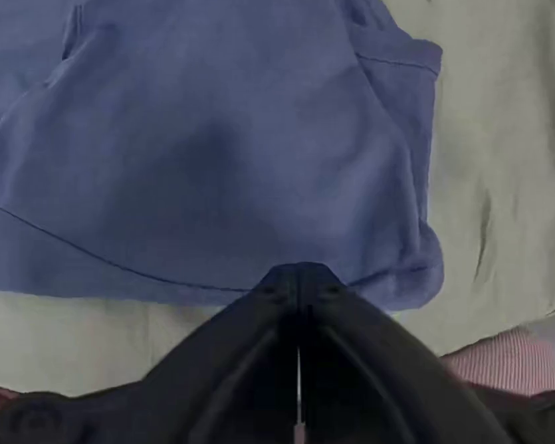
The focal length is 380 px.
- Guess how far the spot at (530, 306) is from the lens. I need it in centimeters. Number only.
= 14.4
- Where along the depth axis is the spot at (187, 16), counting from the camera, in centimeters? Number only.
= 19.5
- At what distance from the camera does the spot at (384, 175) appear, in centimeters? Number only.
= 15.7
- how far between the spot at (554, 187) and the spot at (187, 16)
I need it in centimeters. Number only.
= 22.1
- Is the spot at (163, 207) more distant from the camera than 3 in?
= yep
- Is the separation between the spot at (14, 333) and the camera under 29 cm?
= yep
